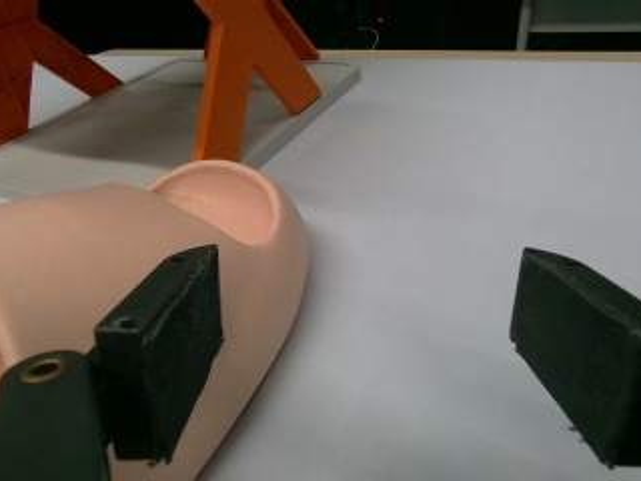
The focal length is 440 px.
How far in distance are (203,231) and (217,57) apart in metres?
0.13

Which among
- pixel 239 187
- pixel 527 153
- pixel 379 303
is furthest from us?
pixel 527 153

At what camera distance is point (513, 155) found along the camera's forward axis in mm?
255

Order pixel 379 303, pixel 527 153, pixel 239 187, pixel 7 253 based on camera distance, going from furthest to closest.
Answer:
pixel 527 153 → pixel 239 187 → pixel 379 303 → pixel 7 253

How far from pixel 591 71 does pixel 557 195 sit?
0.18 meters

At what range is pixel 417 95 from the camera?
1.129ft

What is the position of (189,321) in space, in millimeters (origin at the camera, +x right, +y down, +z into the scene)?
(-25, 15, 82)

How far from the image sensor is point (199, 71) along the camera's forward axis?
0.45 m

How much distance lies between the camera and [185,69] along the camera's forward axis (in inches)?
18.14

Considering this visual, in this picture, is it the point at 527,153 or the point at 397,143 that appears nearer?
the point at 527,153

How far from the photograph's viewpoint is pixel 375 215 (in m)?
0.23

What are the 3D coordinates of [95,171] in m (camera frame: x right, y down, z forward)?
(-0.156, -0.048, 0.302)

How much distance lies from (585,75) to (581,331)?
0.33m

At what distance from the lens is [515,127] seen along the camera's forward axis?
0.922 ft

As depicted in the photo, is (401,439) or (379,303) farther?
(379,303)

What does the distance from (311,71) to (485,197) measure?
0.764 feet

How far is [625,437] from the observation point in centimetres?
6.7

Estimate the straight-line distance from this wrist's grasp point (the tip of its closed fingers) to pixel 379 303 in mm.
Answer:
74

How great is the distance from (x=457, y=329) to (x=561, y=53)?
389 millimetres

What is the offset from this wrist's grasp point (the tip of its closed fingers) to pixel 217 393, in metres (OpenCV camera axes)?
(-0.041, 0.040, 0.019)

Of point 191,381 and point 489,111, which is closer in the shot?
point 191,381

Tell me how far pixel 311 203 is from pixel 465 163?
0.310ft

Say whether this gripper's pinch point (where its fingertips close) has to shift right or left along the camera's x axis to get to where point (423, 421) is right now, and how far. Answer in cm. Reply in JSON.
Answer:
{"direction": "right", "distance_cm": 2.4}

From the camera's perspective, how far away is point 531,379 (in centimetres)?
14.6

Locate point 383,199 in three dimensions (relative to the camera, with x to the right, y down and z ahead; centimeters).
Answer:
(3.5, -2.3, 24.0)

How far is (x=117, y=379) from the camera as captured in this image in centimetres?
6.7

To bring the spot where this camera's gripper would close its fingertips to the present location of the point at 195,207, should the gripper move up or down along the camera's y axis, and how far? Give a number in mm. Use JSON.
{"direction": "up", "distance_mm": 22}
